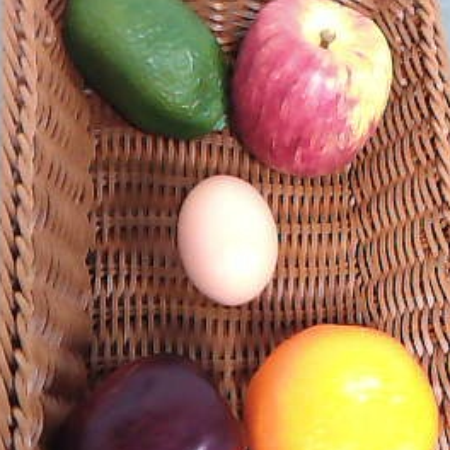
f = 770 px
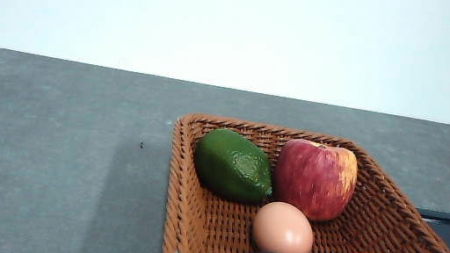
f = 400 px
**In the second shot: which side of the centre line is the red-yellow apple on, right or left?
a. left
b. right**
b

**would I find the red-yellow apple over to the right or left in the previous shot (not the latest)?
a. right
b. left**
a

